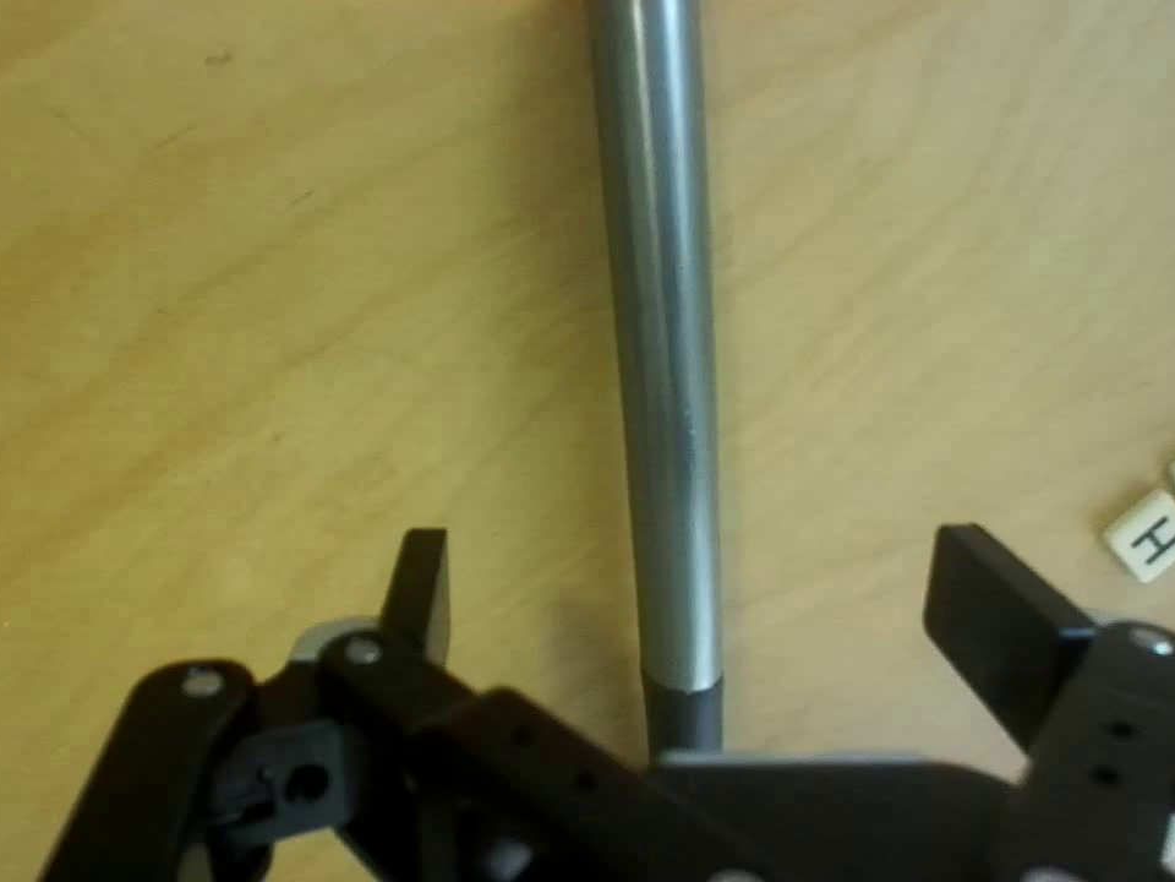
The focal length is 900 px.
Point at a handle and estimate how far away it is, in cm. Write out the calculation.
Position in the image: (671, 366)
Opposite edges: (621, 379), (714, 375)
Span in the image = sqrt((714 - 621)^2 + (379 - 375)^2) = 93 px
Real span: about 1.9 cm
Distance from the camera = focal length * real span / span in the image = 900 * 1.9 / 93 = 18.4 cm
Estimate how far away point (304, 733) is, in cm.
11.1
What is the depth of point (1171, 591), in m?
0.243
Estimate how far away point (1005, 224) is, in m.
0.208
